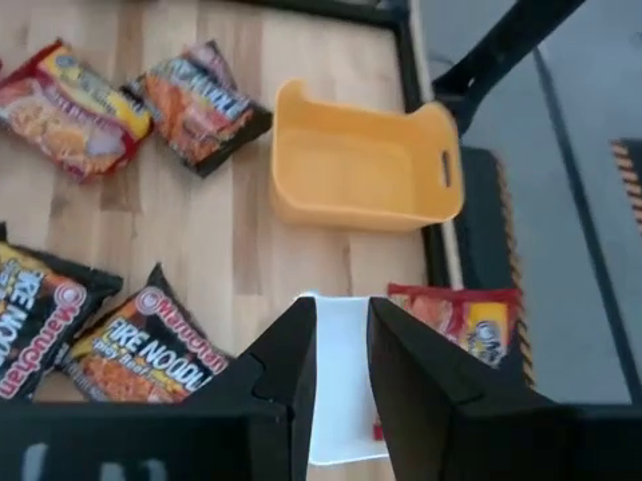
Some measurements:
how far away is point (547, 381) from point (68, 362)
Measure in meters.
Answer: 1.526
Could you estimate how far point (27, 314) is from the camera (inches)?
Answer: 13.3
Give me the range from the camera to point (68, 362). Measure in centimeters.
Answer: 34.9
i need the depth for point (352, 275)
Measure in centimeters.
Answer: 48.6
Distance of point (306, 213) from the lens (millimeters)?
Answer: 430
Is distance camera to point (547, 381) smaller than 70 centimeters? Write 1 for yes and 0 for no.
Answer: 0
